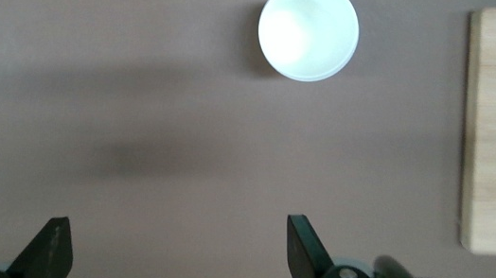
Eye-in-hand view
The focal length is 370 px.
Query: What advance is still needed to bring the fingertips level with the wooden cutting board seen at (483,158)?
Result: 18.1 cm
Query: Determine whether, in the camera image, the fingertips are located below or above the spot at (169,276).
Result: above
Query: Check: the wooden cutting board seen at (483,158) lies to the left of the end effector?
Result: no
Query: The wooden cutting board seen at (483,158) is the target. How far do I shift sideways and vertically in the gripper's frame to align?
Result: right 28.3 cm, then down 2.9 cm
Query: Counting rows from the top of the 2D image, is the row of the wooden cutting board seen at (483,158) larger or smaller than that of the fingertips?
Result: smaller
